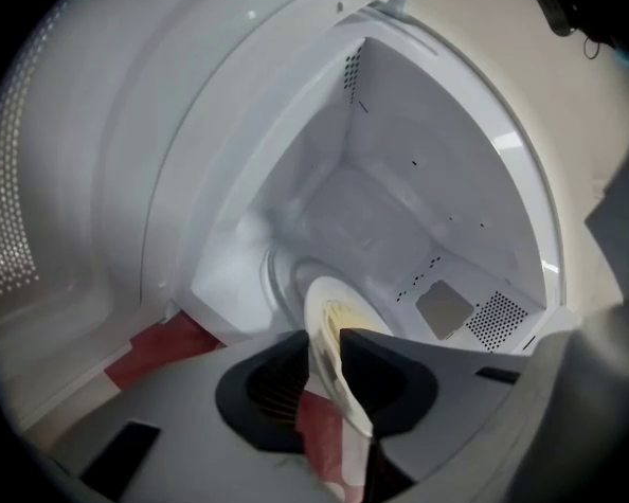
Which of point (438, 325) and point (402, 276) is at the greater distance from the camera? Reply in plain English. Point (402, 276) is deeper.
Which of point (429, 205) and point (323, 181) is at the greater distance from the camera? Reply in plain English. Point (323, 181) is deeper.
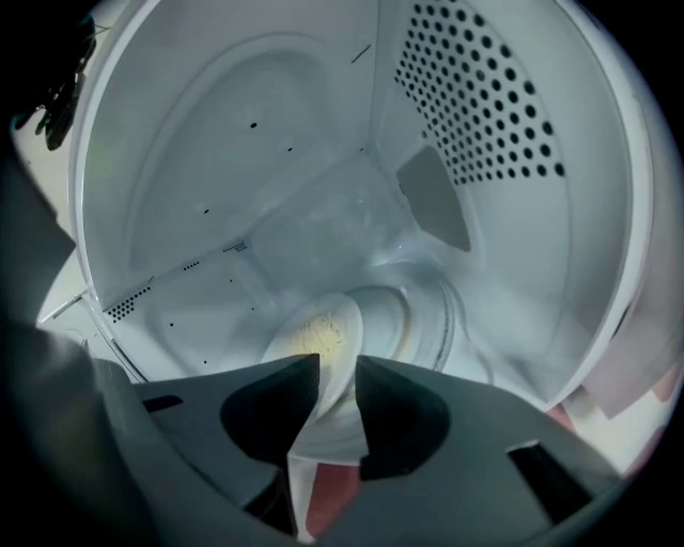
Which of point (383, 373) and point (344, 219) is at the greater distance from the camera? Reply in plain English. Point (344, 219) is deeper.
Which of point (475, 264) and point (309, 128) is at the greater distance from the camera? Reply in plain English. Point (309, 128) is deeper.
